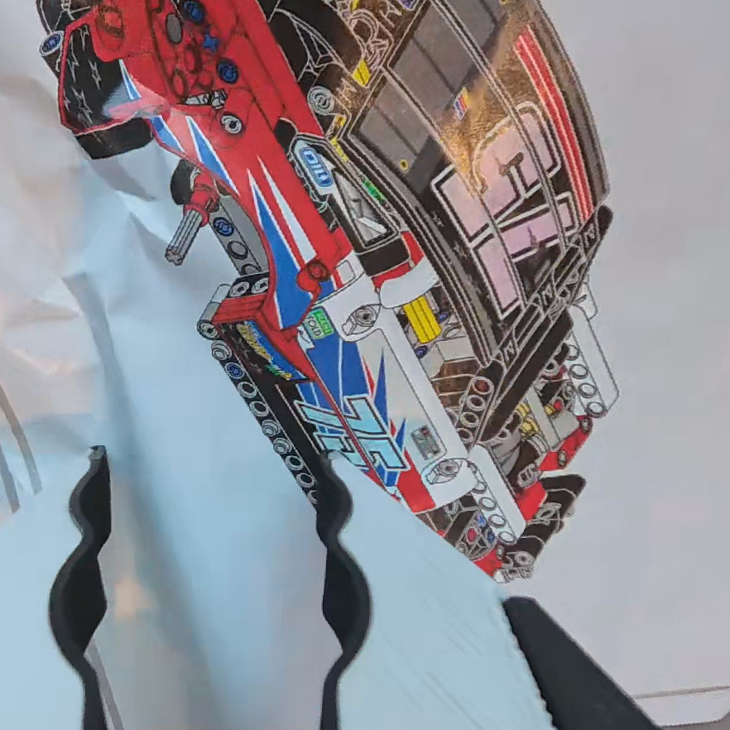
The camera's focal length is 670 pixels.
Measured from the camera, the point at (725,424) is 17.0 centimeters away.
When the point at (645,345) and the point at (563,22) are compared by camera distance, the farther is the point at (645,345).
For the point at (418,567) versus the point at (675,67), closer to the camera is the point at (418,567).
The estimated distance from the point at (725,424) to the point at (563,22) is 9.0 centimeters.
